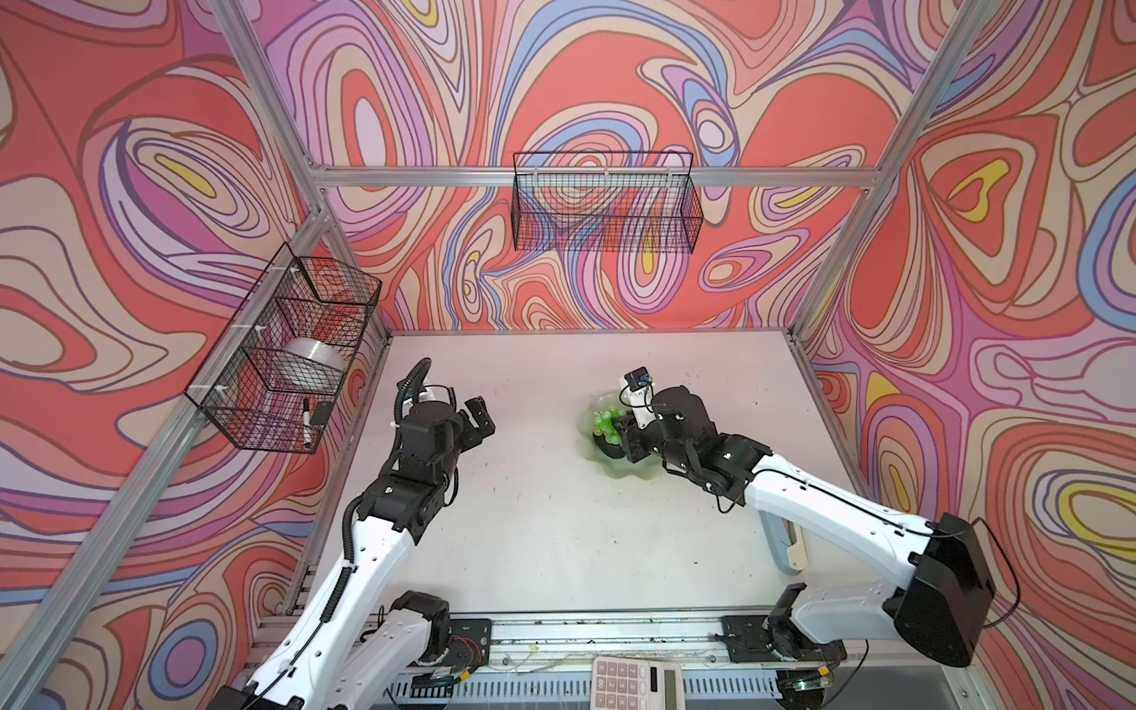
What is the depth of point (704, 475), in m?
0.571
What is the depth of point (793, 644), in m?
0.656
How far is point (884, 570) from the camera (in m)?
0.451
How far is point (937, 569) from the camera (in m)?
0.410
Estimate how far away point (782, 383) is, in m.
1.134
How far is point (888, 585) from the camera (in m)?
0.514
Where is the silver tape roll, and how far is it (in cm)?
(326, 360), 74.7 cm
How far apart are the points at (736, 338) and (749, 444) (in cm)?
76.0
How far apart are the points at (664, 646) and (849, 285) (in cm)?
91.7
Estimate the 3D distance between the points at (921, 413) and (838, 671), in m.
0.491
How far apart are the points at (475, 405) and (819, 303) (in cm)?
99.5
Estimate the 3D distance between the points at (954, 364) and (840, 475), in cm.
33.5
